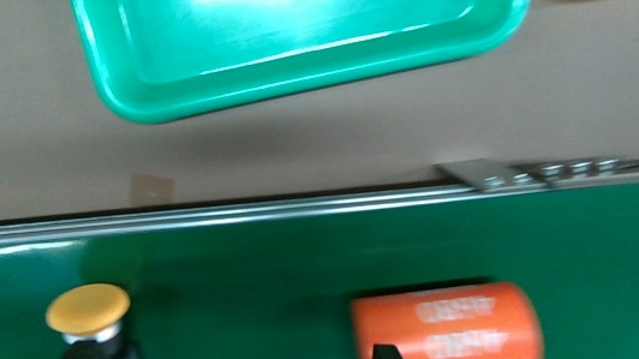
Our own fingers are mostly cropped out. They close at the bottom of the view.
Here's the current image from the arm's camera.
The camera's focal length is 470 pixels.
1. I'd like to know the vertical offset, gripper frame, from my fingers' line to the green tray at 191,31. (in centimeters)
Up 14.0 cm
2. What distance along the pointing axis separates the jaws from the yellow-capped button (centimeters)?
6.4 cm
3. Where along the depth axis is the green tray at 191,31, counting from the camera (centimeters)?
28.6 cm
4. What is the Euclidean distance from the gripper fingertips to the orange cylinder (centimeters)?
13.0 cm
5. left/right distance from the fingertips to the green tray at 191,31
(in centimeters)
Left 3.7 cm
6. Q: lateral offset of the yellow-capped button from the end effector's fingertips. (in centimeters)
Left 7.8 cm
